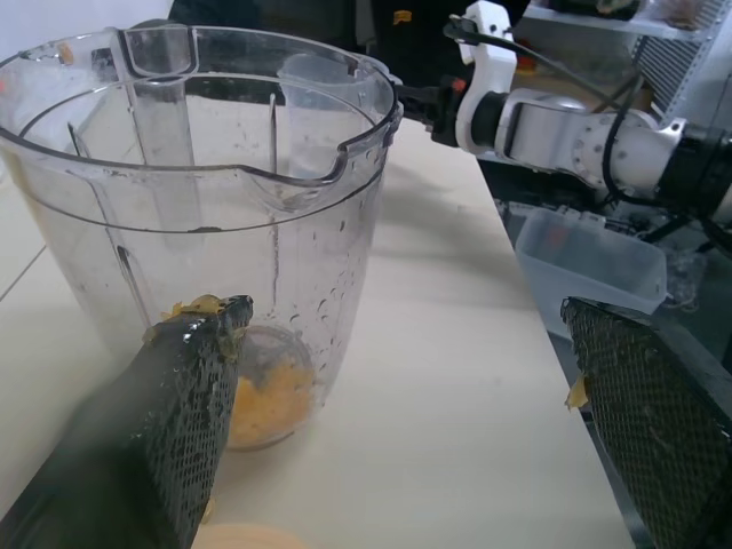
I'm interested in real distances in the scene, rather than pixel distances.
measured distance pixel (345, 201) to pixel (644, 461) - 9.8 centimetres
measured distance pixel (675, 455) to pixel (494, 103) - 35.5 centimetres
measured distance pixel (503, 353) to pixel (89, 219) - 26.4 centimetres
